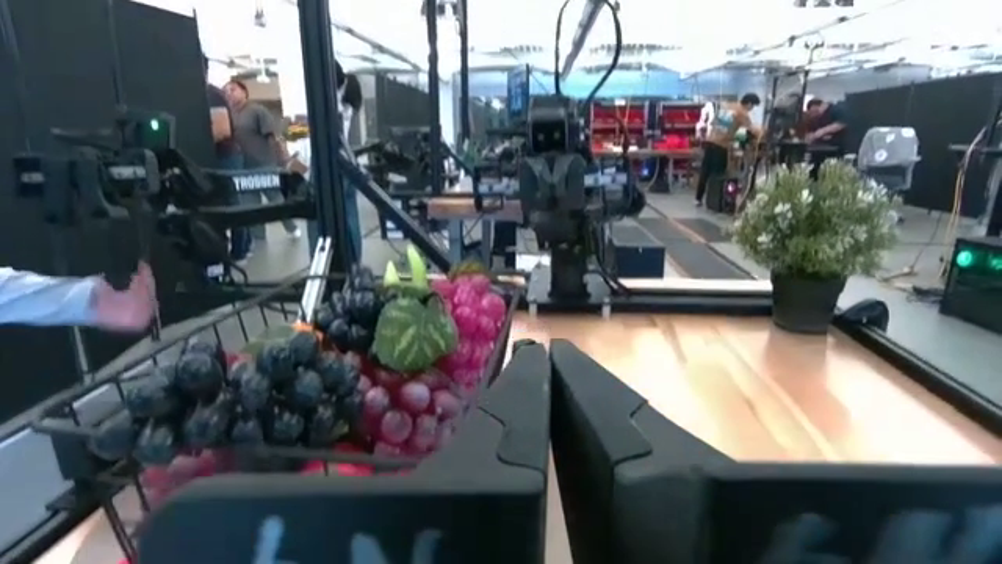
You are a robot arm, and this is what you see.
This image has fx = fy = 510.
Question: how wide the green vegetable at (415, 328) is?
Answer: Approx. 2.0 inches.

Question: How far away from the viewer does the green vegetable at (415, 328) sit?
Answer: Approx. 12.3 inches.

